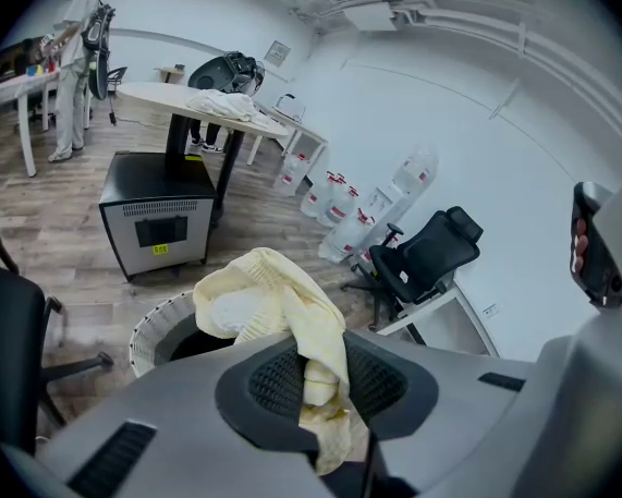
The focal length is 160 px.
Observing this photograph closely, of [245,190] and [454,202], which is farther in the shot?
[245,190]

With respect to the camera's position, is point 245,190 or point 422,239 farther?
point 245,190

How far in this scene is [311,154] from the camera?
114.53 inches

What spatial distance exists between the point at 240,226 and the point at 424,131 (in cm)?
231.0

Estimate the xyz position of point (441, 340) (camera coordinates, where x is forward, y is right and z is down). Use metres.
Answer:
(1.185, 1.237, 0.890)

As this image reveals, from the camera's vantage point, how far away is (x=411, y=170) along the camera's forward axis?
1355 millimetres

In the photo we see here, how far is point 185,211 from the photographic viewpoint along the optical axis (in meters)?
0.594

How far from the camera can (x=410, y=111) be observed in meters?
1.542

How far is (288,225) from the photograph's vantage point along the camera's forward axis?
1.719 m

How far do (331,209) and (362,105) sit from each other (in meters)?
1.898

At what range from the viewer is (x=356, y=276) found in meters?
1.710

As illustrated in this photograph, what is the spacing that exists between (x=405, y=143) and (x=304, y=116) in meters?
2.626

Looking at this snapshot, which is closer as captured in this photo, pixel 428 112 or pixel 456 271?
pixel 456 271

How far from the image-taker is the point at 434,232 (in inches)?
47.94

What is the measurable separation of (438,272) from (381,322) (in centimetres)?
65.3

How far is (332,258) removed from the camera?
1.644 meters

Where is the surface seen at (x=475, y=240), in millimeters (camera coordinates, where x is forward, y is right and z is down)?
(987, 1347, -69)

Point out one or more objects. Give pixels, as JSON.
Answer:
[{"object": "yellow cloth", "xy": [265, 298]}, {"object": "basket", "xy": [147, 332]}]
